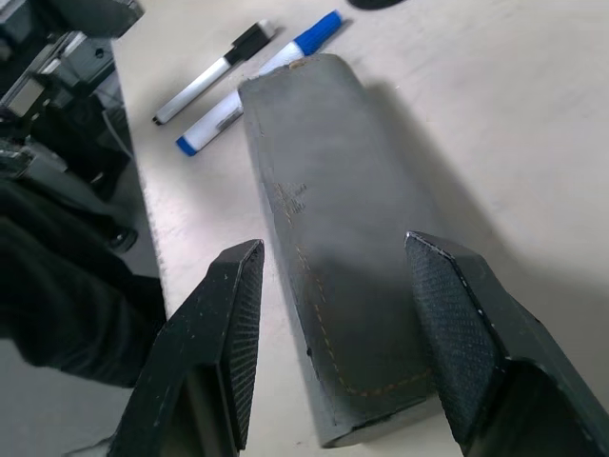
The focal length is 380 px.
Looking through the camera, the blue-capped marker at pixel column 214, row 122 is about 230 mm away.
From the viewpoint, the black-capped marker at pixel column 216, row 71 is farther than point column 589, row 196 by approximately 151 mm.
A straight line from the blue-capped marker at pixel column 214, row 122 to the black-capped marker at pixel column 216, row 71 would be 64 mm long.
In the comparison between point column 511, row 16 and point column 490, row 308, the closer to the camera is point column 490, row 308.
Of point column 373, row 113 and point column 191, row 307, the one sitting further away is point column 373, row 113.
